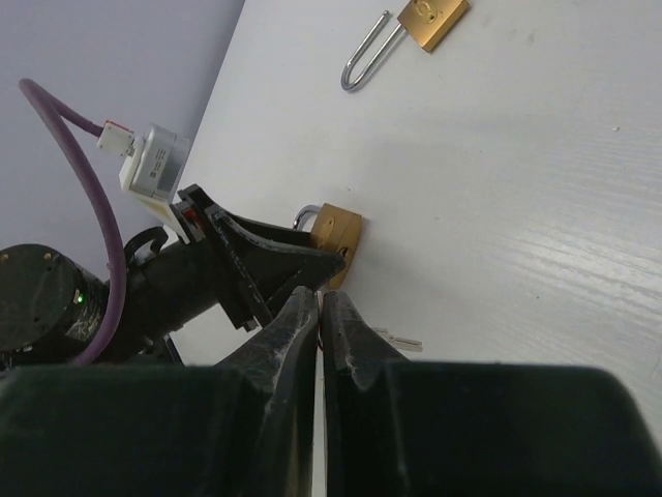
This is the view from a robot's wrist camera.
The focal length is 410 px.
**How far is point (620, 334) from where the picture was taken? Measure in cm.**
19.2 centimeters

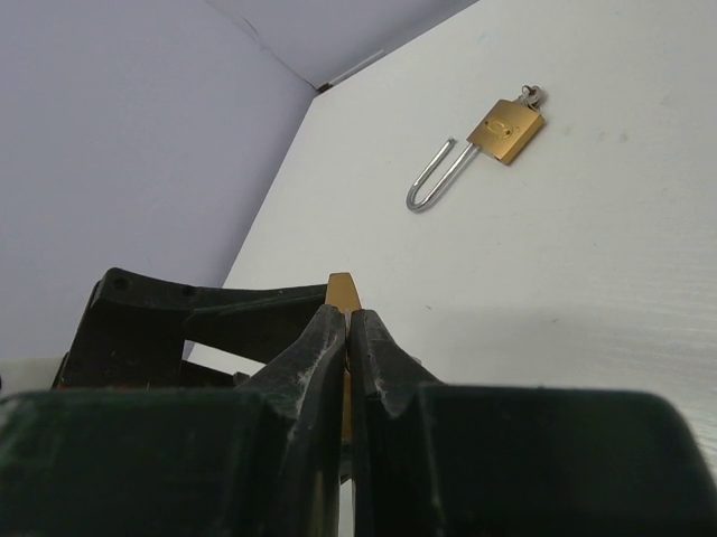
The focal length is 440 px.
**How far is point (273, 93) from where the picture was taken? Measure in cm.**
85.9 centimeters

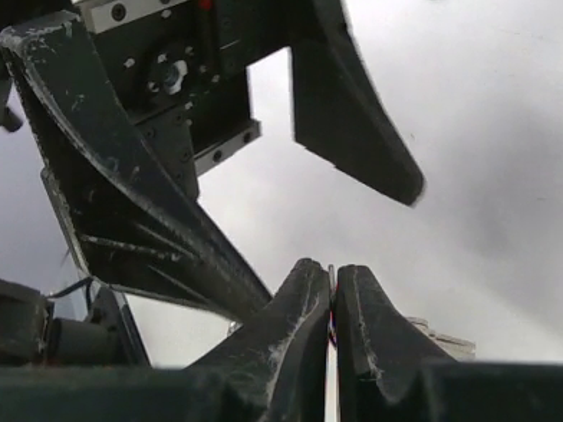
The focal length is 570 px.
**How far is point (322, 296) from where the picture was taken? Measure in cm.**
11.1 centimeters

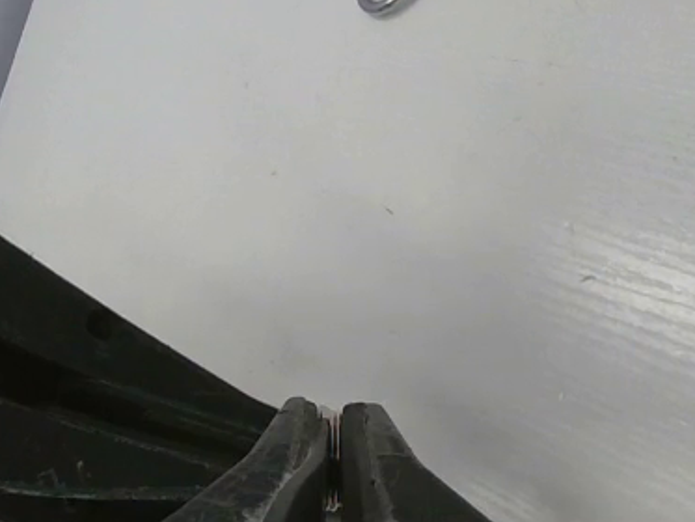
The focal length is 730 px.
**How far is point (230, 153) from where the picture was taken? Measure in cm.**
45.2 centimeters

